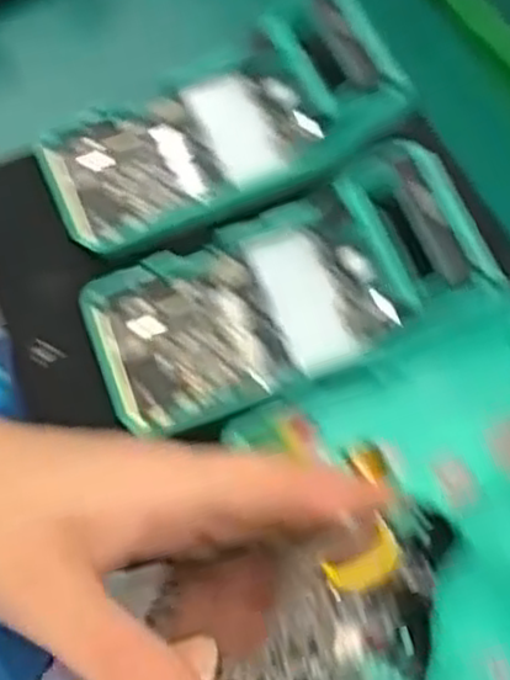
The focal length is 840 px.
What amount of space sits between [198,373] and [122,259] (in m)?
0.065

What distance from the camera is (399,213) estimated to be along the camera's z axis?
0.382m

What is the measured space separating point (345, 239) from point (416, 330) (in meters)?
0.052

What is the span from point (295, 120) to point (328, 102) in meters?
0.020

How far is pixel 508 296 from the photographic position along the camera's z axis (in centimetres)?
37.0

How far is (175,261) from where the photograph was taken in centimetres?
39.7

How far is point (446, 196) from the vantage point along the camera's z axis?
1.208 ft

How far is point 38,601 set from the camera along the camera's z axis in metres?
0.257

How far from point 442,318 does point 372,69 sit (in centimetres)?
12.0

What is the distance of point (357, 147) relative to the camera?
395mm

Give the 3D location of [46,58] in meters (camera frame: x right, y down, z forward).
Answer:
(-0.352, -0.475, 1.348)

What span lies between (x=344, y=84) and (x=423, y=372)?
0.456 feet

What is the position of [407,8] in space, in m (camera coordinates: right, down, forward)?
(0.097, -0.211, 0.522)

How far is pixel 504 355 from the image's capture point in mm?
407

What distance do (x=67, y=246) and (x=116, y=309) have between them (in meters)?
0.041

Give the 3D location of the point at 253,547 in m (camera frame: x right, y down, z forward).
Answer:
(-0.002, 0.072, 0.324)

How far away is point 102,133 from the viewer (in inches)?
16.63

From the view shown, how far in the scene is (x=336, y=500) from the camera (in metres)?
0.294
